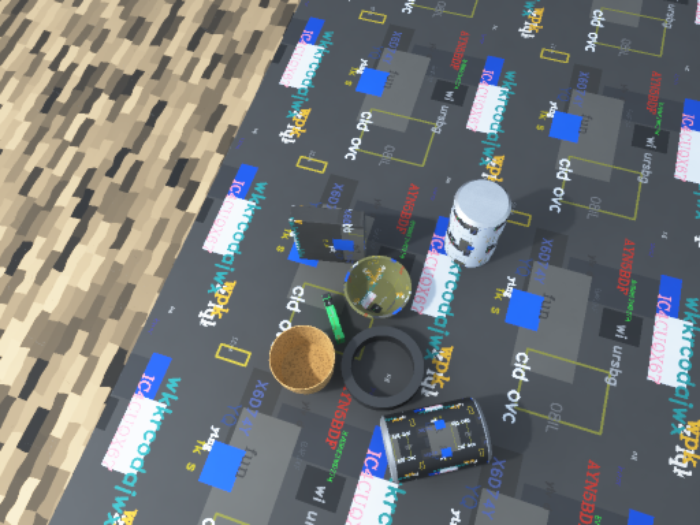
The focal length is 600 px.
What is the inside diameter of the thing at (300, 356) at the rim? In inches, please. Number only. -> 2.9
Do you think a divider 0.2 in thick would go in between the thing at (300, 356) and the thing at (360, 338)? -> Yes
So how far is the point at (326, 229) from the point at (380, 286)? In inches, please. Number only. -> 4.6
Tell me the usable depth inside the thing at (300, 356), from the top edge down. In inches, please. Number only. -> 2.1
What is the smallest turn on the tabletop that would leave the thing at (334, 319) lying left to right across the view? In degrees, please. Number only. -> 73
